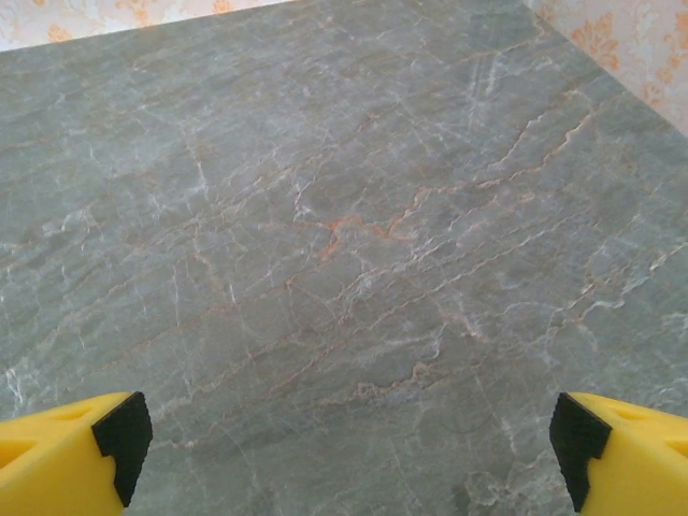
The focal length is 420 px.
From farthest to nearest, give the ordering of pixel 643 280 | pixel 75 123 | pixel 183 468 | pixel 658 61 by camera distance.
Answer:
pixel 658 61, pixel 75 123, pixel 643 280, pixel 183 468

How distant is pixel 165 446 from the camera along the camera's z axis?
152 millimetres

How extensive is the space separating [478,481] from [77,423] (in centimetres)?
12.3

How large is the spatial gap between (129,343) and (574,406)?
6.56 inches

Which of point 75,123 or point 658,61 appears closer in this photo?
point 75,123

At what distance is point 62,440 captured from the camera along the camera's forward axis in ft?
0.222

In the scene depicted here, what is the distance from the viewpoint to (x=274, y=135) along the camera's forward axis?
254mm

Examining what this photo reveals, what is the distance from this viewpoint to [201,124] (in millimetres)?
265

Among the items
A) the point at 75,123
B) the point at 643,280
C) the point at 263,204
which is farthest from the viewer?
the point at 75,123

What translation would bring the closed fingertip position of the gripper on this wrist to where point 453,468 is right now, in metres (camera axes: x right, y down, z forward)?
(0.036, 0.038, 0.050)

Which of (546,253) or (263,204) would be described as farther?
(263,204)

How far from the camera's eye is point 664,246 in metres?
0.194

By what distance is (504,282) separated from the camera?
186 mm

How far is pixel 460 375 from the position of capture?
0.162 metres

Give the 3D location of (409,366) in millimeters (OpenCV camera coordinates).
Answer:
(24, 44, 166)

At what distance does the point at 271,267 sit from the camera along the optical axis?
197 mm

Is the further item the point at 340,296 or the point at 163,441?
the point at 340,296

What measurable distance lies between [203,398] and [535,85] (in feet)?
0.881

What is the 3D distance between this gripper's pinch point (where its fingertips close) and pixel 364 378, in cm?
7.1

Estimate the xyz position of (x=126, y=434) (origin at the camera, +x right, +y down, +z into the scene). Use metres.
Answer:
(-0.045, 0.037, 0.084)

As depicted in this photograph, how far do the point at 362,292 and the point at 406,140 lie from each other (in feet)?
0.352

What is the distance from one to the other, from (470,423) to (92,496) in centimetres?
12.0

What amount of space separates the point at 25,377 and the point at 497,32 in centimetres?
36.0

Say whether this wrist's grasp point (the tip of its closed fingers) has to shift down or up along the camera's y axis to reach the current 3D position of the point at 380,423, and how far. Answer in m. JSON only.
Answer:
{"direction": "down", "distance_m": 0.027}

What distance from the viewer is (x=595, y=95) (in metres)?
0.265

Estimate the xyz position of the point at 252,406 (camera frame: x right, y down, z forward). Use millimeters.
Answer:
(-37, 58, 159)

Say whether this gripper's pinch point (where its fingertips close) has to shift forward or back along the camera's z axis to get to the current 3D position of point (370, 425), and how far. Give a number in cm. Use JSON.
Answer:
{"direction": "forward", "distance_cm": 6.0}
